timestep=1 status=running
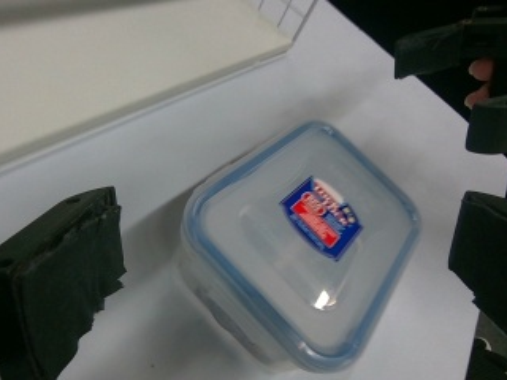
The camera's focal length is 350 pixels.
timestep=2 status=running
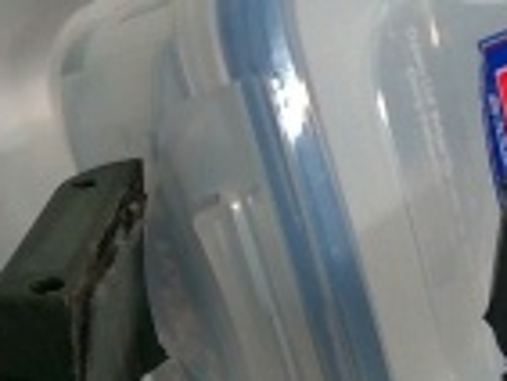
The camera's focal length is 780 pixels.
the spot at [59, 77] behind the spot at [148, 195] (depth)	3.4 centimeters
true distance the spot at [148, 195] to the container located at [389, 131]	3.1 centimeters
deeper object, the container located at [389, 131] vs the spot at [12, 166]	the spot at [12, 166]
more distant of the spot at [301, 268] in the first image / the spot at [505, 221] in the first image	the spot at [301, 268] in the first image
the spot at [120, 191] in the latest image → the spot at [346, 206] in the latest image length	2.7 centimeters
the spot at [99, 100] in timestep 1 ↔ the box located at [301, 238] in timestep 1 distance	13.8 centimeters
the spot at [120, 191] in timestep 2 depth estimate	9.3 centimeters
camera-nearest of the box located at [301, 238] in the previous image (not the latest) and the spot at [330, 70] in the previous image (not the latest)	the box located at [301, 238] in the previous image (not the latest)
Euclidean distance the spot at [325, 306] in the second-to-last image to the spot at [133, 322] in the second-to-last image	8.5 centimeters
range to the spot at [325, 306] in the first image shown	13.9 centimeters
